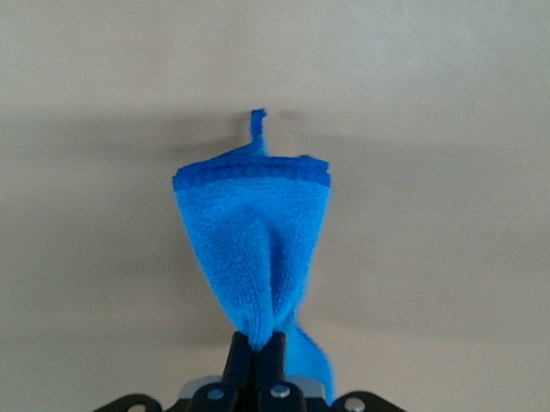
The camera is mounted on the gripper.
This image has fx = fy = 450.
towel in view: Yes
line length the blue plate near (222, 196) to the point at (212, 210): Can't see any blue plate
the point at (543, 305) range from camera: 32.5cm
